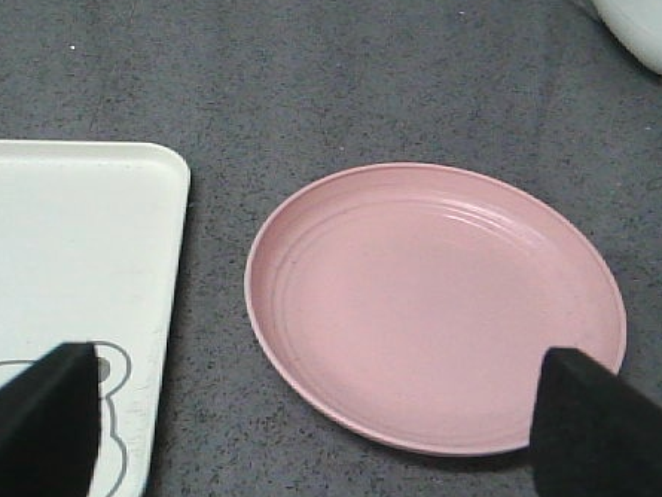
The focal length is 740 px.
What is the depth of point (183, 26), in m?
0.64
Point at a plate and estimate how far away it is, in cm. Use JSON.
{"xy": [411, 289], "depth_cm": 41.6}
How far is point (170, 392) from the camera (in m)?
0.36
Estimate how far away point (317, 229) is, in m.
0.44
